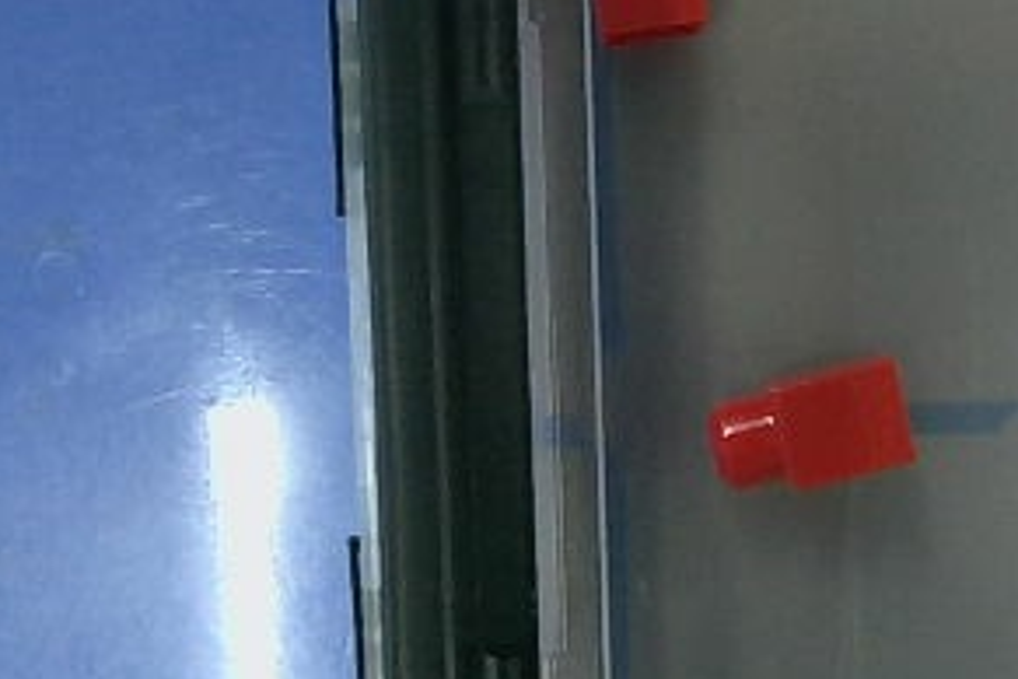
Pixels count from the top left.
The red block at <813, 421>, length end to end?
58 mm
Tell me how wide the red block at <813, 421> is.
34 mm
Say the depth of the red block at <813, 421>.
469 mm
